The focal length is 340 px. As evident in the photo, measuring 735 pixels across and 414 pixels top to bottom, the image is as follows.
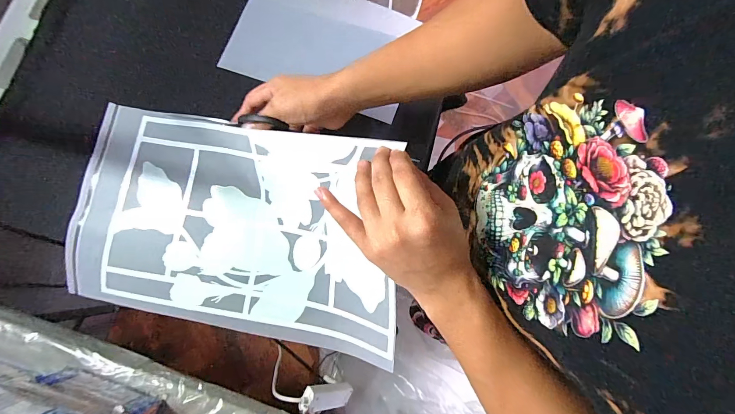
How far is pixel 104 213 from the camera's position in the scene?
0.452 m

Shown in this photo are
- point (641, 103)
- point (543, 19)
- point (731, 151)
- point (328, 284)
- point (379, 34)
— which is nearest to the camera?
point (731, 151)

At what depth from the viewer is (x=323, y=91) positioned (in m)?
0.357

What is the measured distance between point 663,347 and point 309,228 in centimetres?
32.3

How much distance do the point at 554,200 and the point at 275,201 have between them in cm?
30.0

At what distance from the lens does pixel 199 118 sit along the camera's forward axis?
44.8 centimetres

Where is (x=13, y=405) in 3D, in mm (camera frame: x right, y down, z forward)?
(-366, 205, 355)

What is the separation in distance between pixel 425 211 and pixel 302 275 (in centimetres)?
21.8

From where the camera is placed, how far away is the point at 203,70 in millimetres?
559

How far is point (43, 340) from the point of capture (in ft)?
1.775

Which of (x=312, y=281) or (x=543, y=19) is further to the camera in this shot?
(x=312, y=281)

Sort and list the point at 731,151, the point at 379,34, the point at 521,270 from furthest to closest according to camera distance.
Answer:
the point at 379,34
the point at 521,270
the point at 731,151

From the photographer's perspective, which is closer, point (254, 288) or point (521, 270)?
point (521, 270)

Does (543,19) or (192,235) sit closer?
(543,19)

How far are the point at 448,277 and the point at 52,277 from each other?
90.1cm

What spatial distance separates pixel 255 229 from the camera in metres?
0.433

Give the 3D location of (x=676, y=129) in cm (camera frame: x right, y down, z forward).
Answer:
(14.3, -3.6, 15.9)

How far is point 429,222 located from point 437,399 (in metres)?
0.571

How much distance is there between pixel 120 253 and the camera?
435mm

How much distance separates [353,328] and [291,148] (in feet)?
0.712

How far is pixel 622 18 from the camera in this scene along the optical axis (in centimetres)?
18.5

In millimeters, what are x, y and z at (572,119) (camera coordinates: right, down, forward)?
(129, -55, 216)

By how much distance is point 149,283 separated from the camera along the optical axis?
43.0 centimetres
